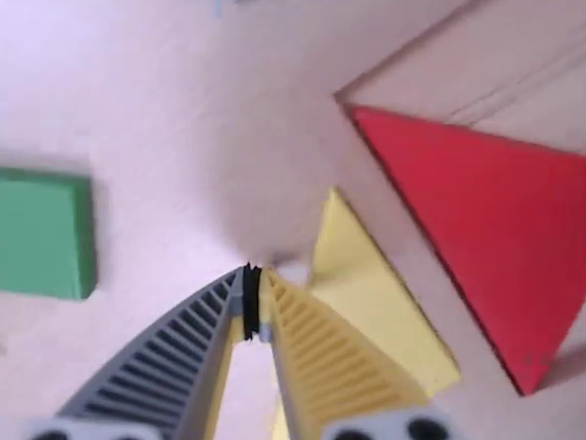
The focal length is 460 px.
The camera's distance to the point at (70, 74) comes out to 0.11 m.
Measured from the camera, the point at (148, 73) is 0.11 m away.
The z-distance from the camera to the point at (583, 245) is 0.12 m.
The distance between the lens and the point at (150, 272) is 0.13 m.
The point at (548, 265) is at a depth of 0.12 m.
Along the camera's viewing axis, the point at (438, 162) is 0.11 m out.
